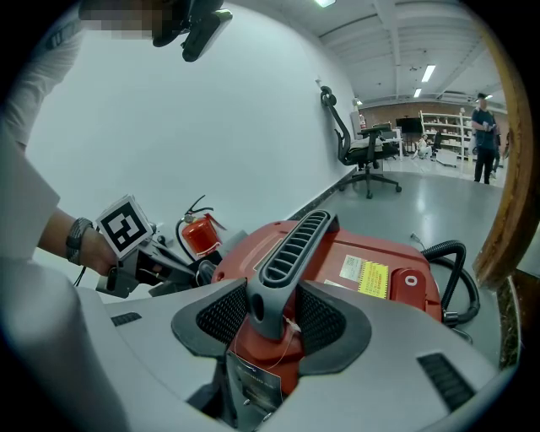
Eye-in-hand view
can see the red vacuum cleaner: true
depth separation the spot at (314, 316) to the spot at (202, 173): 45.7 centimetres
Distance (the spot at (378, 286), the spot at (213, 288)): 13.7 centimetres
